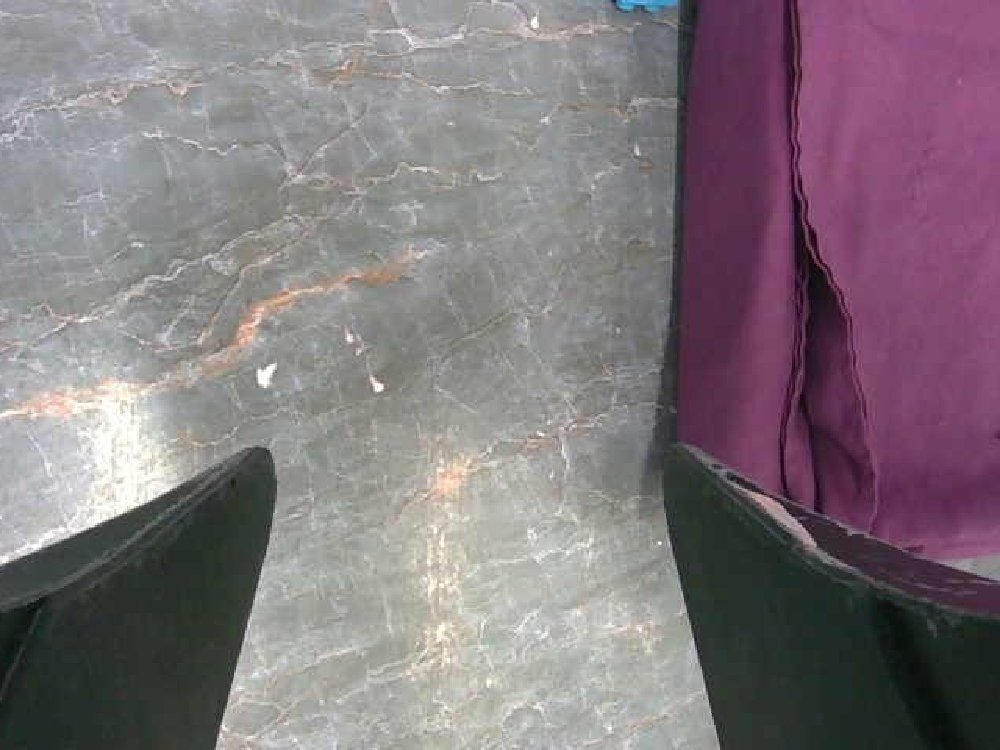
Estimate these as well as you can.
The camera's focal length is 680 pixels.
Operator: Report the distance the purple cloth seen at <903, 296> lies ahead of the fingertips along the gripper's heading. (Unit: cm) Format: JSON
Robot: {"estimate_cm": 16.8}
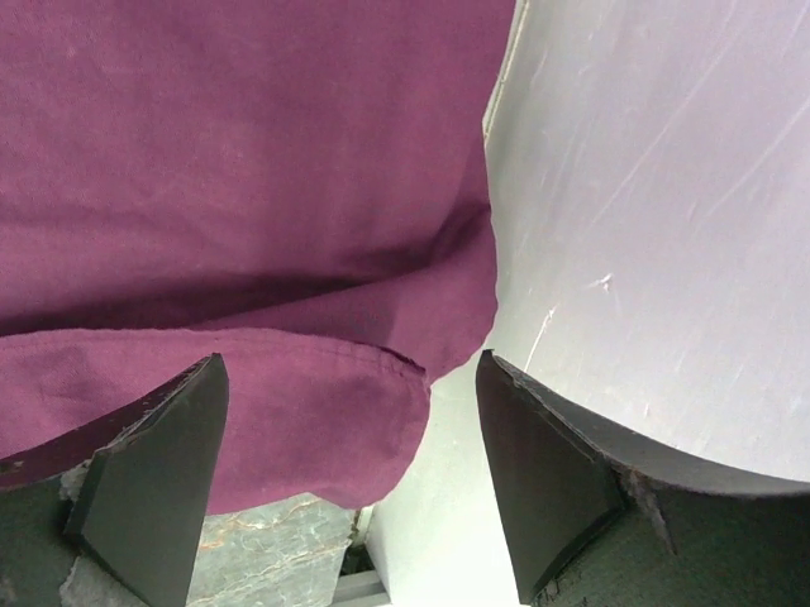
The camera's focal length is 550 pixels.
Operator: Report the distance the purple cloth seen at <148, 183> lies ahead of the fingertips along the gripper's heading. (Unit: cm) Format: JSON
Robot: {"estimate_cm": 7.1}
